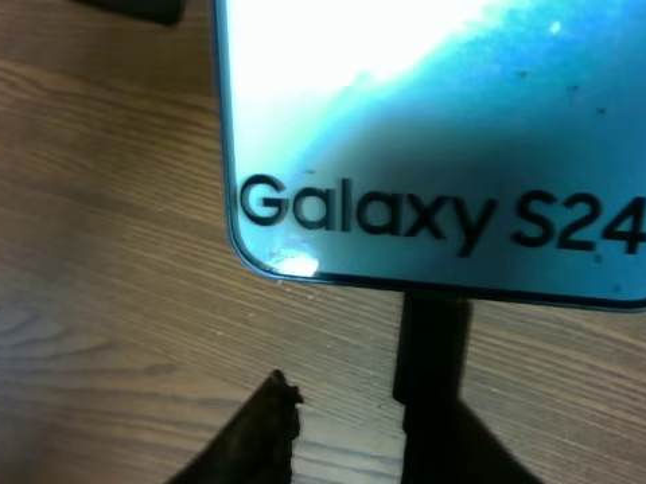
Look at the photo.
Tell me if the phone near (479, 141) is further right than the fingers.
Yep.

